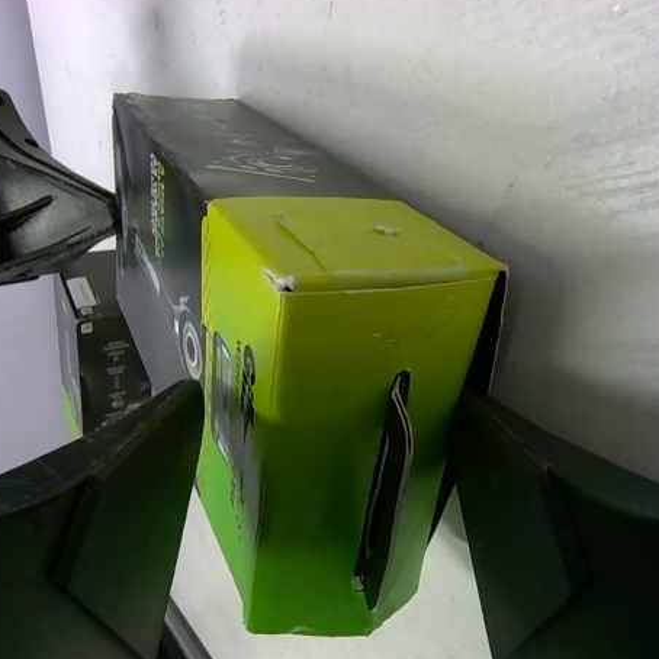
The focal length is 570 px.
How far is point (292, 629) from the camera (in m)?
0.14
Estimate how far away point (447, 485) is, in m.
0.14
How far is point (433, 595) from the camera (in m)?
0.18
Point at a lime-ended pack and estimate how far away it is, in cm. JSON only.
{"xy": [324, 308], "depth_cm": 10.5}
